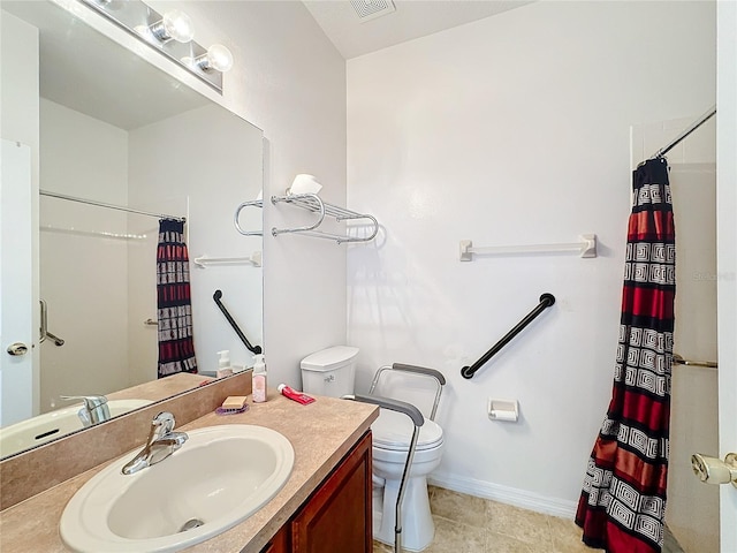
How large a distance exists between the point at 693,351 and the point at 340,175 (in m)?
2.00

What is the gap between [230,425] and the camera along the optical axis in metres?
0.94

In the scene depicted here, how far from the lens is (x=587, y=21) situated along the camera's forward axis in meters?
1.59

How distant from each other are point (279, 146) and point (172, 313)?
90 cm

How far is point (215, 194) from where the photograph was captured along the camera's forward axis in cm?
116

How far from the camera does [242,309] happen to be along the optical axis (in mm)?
1264

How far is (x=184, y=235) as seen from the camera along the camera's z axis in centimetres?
106

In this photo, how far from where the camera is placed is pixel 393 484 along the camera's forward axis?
4.87 feet

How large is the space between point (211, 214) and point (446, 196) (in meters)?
1.28

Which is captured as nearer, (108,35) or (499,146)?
(108,35)

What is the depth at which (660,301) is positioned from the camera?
1286 mm

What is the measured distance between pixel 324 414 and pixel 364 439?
0.16 metres

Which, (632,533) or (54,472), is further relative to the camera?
(632,533)

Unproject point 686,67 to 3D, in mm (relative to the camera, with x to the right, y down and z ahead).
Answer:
(1475, -968, 1440)

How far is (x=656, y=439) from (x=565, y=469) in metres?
0.51

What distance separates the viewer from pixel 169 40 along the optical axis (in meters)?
1.00

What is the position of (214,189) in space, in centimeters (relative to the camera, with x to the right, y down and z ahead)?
(-57, -32, 116)

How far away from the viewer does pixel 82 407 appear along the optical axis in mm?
781

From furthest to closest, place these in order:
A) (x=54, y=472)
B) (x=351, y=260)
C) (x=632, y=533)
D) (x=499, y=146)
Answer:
(x=351, y=260) → (x=499, y=146) → (x=632, y=533) → (x=54, y=472)

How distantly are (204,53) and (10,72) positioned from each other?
59cm

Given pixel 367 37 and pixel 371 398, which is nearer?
pixel 371 398

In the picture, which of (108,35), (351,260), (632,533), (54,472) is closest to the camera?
(54,472)

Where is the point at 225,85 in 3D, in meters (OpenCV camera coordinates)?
(-0.56, -0.74, 1.21)
